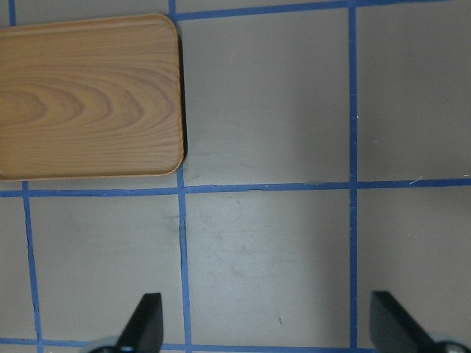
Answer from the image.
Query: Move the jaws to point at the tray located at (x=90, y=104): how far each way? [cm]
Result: 22.5 cm left / 12.7 cm up.
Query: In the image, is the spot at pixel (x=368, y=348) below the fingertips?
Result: Yes.
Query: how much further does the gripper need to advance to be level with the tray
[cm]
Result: 34.7 cm.
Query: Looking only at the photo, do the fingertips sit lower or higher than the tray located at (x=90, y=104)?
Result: Lower.
